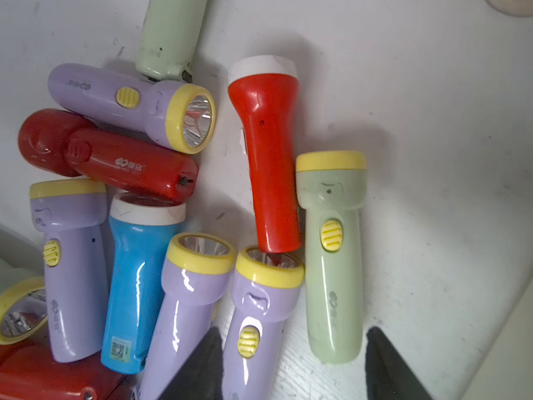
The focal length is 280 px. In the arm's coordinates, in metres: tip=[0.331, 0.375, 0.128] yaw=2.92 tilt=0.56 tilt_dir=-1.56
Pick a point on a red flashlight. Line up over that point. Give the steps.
Red flashlight: at (264, 86)
Going straight down, the gripper lands at: (315, 281)
Error right in the picture ≈ -0.030 m
Error up in the picture ≈ 0.111 m
Picture right, in the arm's axes = (cos(yaw), sin(yaw)) = (cos(2.92), sin(2.92)) = (-0.976, 0.220)
Picture up, in the arm's axes = (-sin(yaw), cos(yaw)) = (-0.220, -0.976)
Move = error right · picture right + error up · picture up = -0.030 · (-0.976, 0.220) + 0.111 · (-0.220, -0.976) = (0.005, -0.115) m
New position = tip + move = (0.331, 0.375) + (0.005, -0.115) = (0.336, 0.260) m
Length of the move = √(0.005² + (-0.115)²) = 0.115 m
Lined up before moving (within 0.02 m)? 0.115 ≥ 0.02, so no
